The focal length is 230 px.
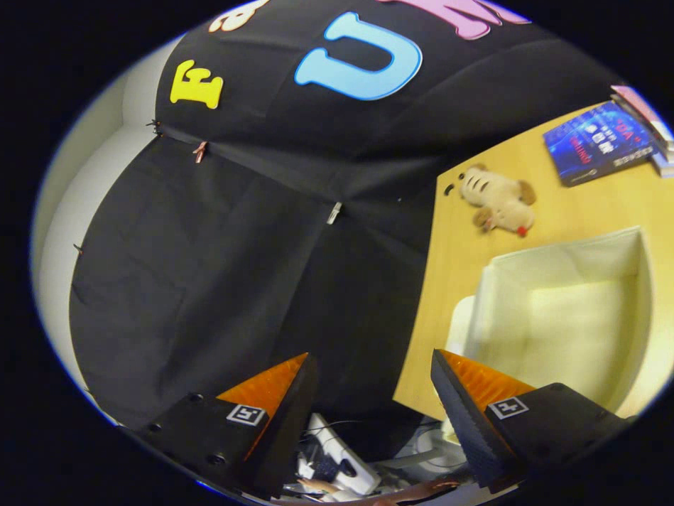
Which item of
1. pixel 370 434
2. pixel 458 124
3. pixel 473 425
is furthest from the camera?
pixel 370 434

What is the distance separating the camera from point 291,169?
920mm

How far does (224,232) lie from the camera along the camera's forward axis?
82.9cm

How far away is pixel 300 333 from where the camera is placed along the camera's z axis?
803 mm

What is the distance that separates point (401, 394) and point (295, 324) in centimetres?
46.8

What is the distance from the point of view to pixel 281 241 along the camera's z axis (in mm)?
885

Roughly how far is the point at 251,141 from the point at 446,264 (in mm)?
916

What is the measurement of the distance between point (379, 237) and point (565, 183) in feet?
2.54

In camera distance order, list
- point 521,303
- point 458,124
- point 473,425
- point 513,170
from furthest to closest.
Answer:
point 458,124
point 513,170
point 521,303
point 473,425

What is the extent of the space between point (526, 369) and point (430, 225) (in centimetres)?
84.8

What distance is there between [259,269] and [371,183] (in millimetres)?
581

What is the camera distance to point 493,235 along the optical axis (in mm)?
432

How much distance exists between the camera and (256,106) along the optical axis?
2.120ft

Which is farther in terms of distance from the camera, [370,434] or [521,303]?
[370,434]

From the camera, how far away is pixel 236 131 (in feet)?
2.58

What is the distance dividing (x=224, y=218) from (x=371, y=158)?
0.62 m

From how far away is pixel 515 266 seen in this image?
0.22m

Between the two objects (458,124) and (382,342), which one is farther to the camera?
(382,342)

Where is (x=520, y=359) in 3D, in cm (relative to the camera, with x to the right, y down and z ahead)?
(25.8, 17.9, 22.5)

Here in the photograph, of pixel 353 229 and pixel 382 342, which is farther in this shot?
pixel 353 229

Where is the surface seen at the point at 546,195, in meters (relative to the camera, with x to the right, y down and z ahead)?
(0.413, -0.143, 0.315)

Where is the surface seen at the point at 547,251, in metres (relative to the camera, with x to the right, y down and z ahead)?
(0.213, -0.005, 0.168)

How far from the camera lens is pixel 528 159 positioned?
0.38 metres
